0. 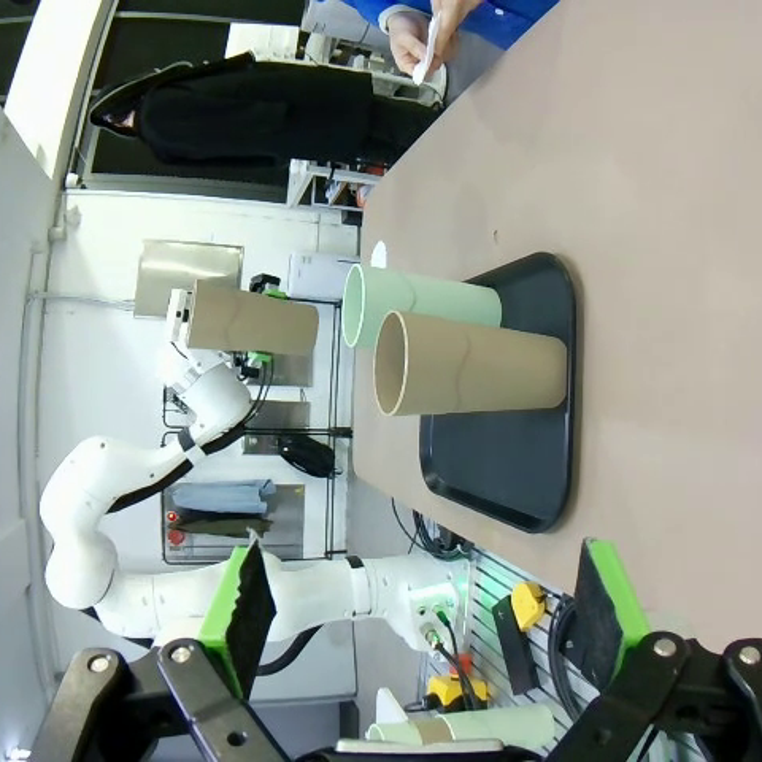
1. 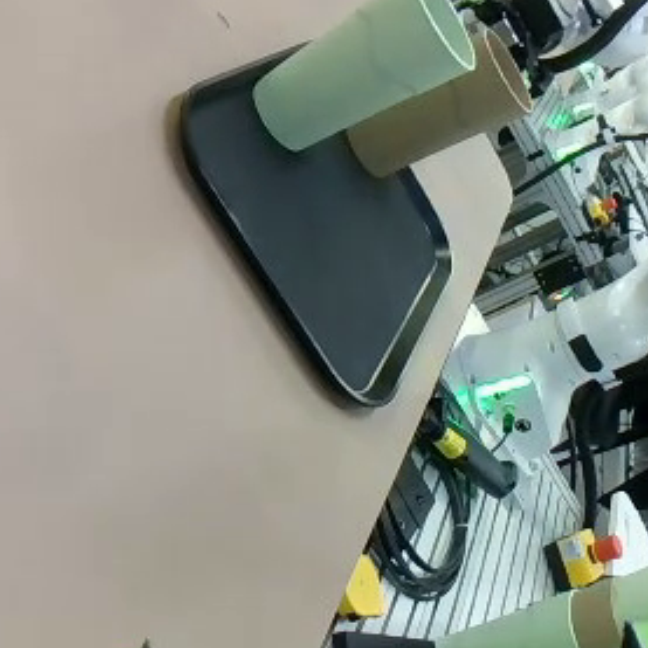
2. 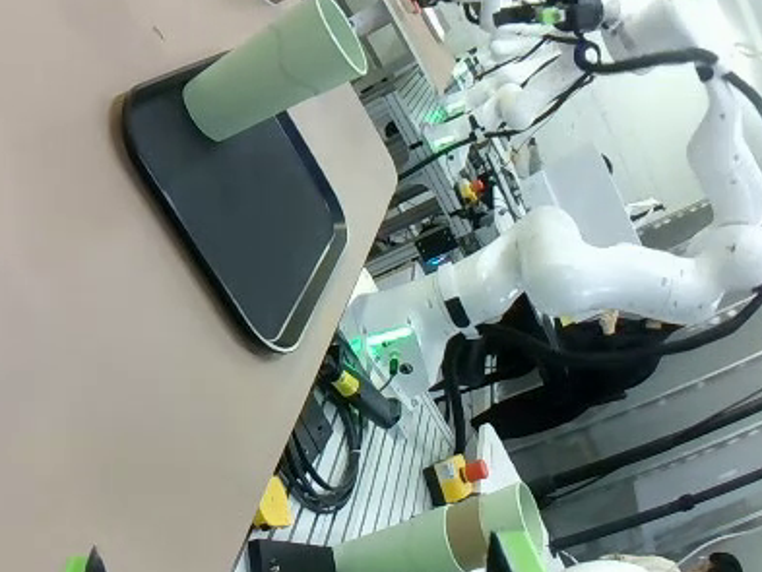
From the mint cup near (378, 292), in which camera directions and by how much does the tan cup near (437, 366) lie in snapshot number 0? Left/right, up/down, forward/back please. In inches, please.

right by 2.0in, down by 3.0in and back by 4.5in

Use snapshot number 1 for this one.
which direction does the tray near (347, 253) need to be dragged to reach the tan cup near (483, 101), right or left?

right

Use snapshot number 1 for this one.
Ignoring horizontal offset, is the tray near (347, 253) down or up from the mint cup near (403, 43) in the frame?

down

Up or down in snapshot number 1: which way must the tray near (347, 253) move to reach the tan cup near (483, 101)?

up

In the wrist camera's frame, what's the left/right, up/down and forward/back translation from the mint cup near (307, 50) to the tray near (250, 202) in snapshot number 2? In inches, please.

left by 2.2in, down by 4.3in and forward by 4.7in

